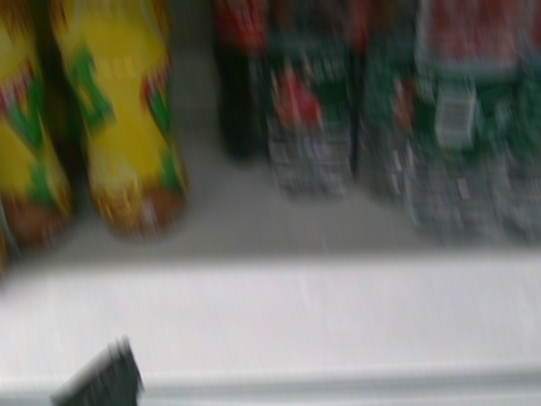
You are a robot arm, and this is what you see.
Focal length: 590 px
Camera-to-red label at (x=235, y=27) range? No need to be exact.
Maybe 47cm.
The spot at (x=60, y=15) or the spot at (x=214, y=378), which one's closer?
Looks like the spot at (x=214, y=378).
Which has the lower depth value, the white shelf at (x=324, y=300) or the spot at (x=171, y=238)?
The white shelf at (x=324, y=300) is closer.
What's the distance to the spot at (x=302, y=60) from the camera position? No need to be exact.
About 41cm from the camera.
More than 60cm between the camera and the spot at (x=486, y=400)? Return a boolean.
False
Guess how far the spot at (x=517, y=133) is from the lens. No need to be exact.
Looks like 37cm.
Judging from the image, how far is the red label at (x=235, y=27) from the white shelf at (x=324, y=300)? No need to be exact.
Approximately 23cm.
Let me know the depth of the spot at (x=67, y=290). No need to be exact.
Its depth is about 37cm.
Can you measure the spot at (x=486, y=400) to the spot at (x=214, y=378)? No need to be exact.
About 14cm apart.
